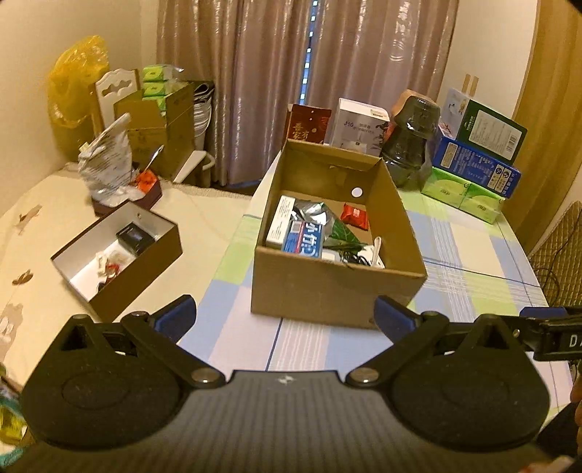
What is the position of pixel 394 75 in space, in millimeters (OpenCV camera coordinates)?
(636, -916, 1312)

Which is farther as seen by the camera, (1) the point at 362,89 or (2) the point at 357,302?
(1) the point at 362,89

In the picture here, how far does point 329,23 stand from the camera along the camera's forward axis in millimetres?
1207

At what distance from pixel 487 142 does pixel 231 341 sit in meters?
0.756

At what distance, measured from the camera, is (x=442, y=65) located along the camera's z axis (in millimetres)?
1165

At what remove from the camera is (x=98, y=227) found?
2.295 ft

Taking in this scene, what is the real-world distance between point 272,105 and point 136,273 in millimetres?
1358

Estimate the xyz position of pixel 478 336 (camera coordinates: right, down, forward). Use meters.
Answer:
(0.061, 0.033, 0.066)

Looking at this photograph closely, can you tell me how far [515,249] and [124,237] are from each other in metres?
1.201

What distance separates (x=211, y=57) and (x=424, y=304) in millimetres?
1730

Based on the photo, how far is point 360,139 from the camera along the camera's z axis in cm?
66.4

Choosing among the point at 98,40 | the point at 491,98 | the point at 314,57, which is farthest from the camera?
the point at 314,57

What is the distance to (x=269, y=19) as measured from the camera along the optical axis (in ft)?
4.063

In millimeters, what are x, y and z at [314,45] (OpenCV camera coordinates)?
(163, -1076, 1300)

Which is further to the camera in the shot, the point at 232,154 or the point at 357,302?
the point at 232,154

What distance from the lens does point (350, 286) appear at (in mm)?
315

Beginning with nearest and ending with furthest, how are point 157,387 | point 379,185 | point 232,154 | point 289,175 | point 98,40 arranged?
1. point 157,387
2. point 379,185
3. point 289,175
4. point 98,40
5. point 232,154

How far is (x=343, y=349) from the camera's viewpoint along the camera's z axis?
349 mm

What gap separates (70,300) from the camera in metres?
0.579

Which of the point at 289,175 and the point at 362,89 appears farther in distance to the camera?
the point at 362,89

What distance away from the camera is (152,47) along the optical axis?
4.554ft

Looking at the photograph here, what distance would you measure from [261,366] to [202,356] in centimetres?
7.7

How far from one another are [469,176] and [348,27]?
1.194 m
